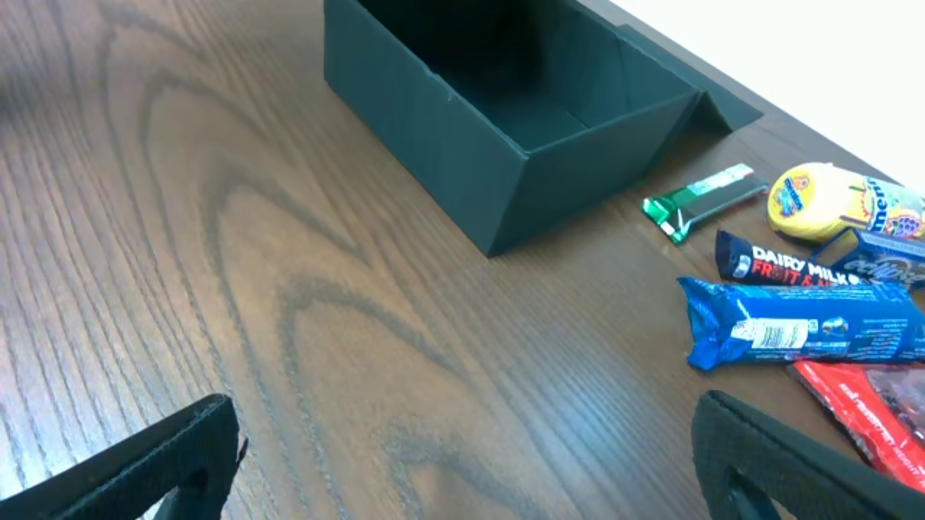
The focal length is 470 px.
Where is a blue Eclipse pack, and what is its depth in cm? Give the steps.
Pixel: (836, 322)
Endpoints: (802, 286), (802, 358)
Size in pixels = 358 - 286 = 72 px
Actual size ~ 4.1 cm
Depth = focal length * actual size / size in pixels = 470 * 4.1 / 72 = 26.8 cm
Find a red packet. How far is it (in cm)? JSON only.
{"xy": [872, 395], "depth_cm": 25.1}
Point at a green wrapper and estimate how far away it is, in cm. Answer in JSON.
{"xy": [688, 204], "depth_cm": 33.9}
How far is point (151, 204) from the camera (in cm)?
26.0
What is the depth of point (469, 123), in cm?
25.2
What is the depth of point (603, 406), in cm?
24.0
